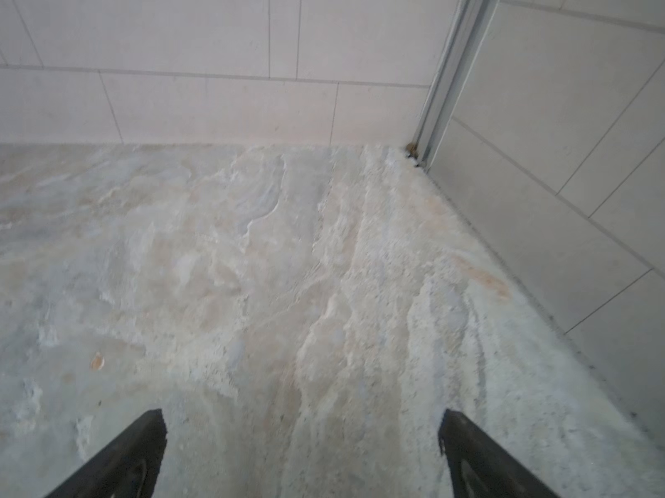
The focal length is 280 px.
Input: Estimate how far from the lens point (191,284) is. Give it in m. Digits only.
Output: 0.217
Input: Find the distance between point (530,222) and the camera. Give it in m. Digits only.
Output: 0.320
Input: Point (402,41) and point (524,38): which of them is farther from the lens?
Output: point (402,41)
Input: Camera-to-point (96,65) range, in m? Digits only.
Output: 0.324
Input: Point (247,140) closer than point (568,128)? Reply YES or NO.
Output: NO
